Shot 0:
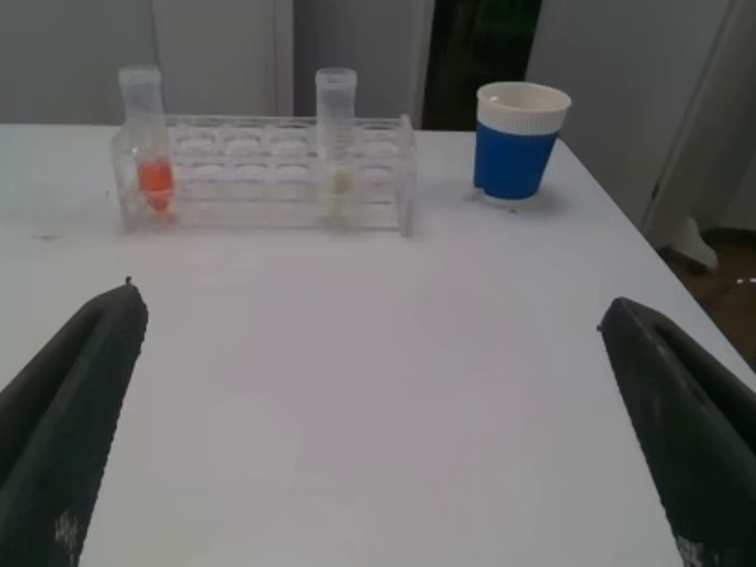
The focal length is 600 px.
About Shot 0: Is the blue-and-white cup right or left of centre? Right
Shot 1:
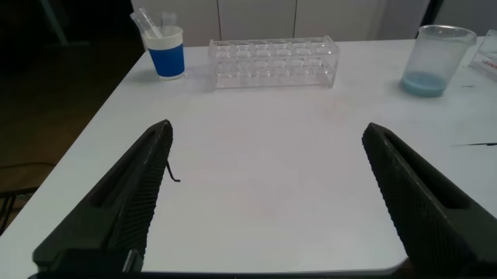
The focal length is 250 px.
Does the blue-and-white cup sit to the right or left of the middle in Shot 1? Left
